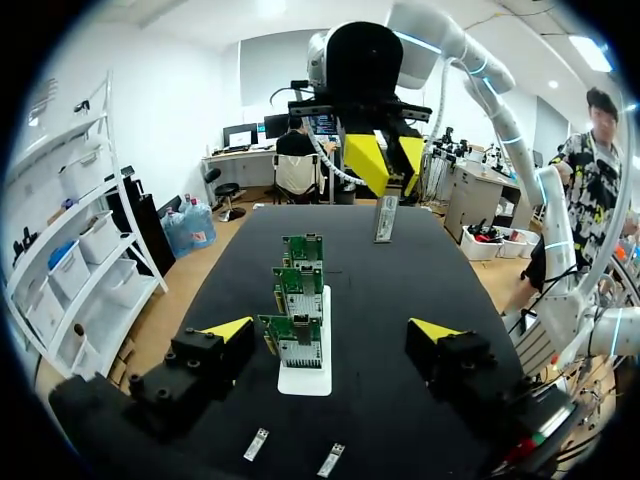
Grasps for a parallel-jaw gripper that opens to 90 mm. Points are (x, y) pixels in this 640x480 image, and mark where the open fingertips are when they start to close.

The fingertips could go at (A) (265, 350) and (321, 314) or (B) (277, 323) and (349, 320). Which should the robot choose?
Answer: A

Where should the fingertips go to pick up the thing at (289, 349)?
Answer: [[254, 330], [330, 336]]

